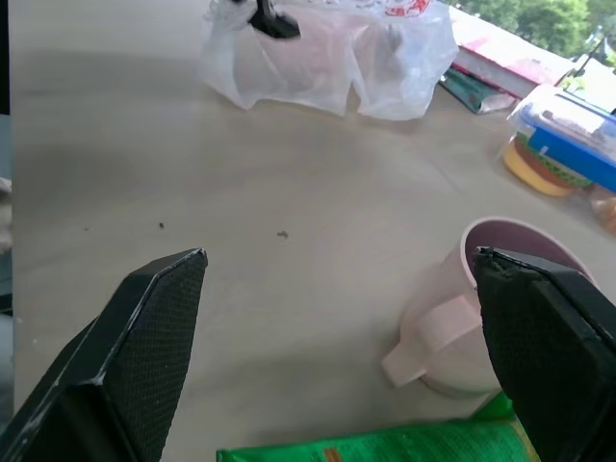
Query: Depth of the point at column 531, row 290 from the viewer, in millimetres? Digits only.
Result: 73
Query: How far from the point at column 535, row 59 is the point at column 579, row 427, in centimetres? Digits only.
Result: 68.6
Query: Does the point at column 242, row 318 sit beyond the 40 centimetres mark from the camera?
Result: no
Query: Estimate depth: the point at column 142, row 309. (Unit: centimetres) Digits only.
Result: 6.6
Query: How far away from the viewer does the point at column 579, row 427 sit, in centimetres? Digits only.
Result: 6.1
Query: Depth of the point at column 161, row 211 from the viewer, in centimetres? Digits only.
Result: 27.5
